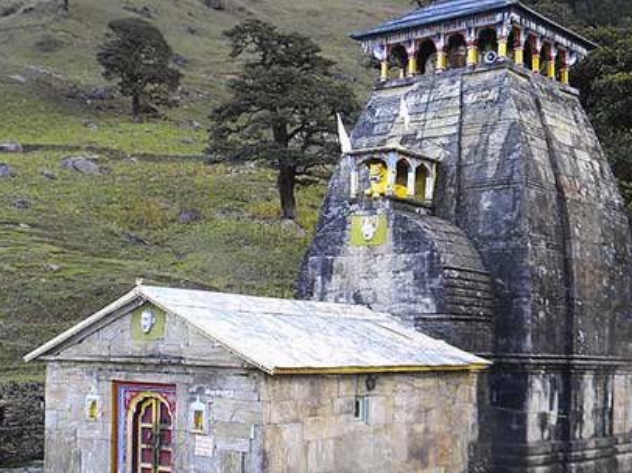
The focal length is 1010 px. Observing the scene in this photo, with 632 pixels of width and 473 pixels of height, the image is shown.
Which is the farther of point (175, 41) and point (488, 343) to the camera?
point (175, 41)

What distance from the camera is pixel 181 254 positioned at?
35.6 meters

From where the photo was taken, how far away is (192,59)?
73113 mm

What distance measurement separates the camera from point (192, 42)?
77.5 meters

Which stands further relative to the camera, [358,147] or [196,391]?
[358,147]

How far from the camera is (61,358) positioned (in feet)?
51.7

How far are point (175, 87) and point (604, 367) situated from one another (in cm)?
4370

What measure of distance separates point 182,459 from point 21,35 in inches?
2495

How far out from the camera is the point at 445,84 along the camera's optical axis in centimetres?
2053

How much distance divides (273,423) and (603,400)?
8.69 m

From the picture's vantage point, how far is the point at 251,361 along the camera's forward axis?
1311 cm

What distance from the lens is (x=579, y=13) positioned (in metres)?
69.1

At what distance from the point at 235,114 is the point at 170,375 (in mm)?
26882

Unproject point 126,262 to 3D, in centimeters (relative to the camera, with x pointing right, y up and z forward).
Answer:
(-628, -86, 3338)

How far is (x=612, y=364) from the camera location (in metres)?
19.8

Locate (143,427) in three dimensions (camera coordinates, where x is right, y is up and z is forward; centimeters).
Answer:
(-256, -283, 1496)

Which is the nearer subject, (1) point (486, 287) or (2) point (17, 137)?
(1) point (486, 287)

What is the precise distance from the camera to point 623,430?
66.2ft

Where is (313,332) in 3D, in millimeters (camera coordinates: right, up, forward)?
(-38, -1445, 15318)

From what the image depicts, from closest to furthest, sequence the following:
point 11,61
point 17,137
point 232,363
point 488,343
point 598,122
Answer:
point 232,363 < point 488,343 < point 598,122 < point 17,137 < point 11,61

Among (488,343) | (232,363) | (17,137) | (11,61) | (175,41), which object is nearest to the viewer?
(232,363)

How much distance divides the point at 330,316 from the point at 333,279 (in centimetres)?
242

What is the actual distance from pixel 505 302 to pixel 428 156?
320 centimetres
